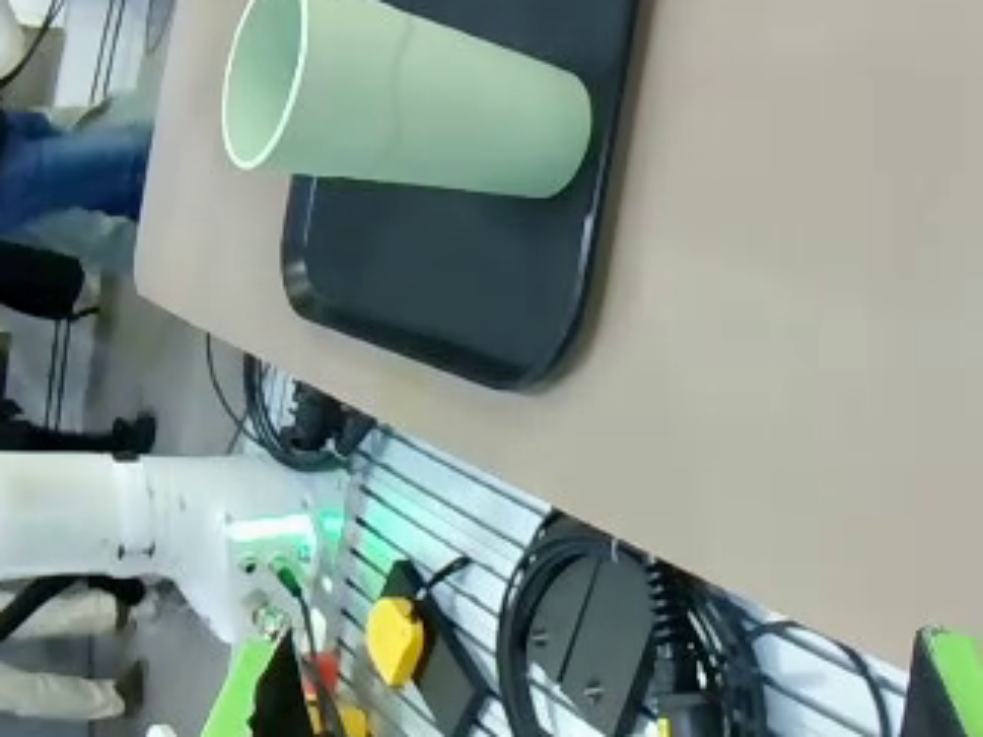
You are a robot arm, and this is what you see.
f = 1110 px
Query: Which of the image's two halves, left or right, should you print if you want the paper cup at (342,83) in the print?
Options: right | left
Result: left
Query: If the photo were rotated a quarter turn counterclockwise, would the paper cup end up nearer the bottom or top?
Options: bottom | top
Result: bottom
